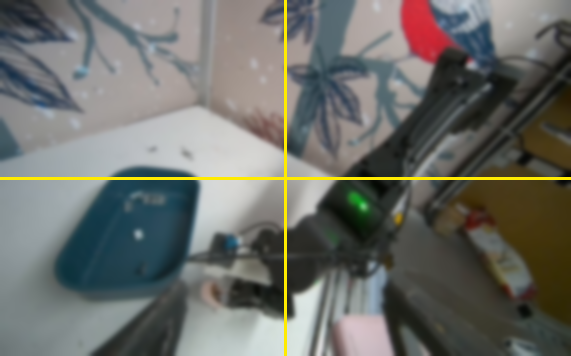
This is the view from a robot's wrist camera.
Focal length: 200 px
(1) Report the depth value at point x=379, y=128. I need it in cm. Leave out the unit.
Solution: 67.7
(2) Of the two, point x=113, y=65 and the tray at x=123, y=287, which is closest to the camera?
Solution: tray at x=123, y=287
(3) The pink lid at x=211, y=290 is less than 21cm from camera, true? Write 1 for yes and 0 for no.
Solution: 0
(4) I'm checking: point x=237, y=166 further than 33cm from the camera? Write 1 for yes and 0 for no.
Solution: 1
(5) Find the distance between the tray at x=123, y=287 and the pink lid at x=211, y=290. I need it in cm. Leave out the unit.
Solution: 11.4
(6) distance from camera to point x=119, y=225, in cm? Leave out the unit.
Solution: 39.1
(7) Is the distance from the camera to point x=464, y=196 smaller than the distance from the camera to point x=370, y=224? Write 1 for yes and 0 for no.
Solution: 0
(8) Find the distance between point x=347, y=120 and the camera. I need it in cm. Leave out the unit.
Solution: 70.5
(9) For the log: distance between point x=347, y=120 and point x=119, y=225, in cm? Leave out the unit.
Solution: 68.1
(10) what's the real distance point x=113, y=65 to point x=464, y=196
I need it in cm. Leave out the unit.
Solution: 118.2
